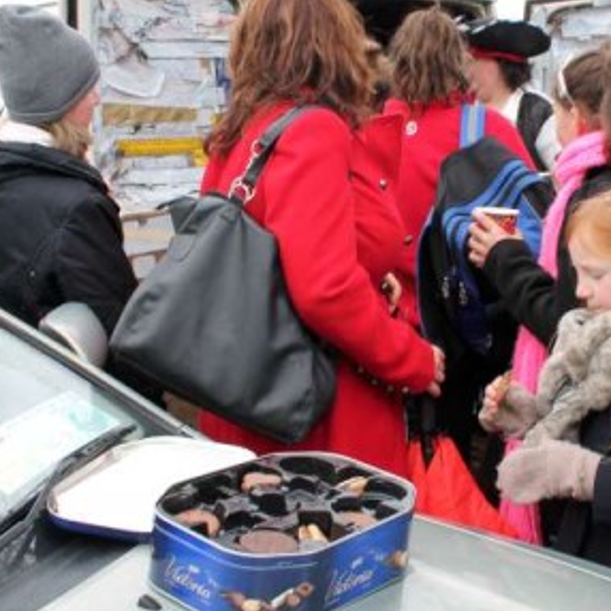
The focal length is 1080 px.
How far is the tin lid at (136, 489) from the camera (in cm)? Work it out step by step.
Edges: (47, 511), (254, 455)
Actual size ≈ 34.7 cm
Size in pixels = √((254 − 47)² + (511 − 455)²) = 214 px
Depth = focal length × actual size ÷ size in pixels = 1080 × 34.7 ÷ 214 = 175.1 cm
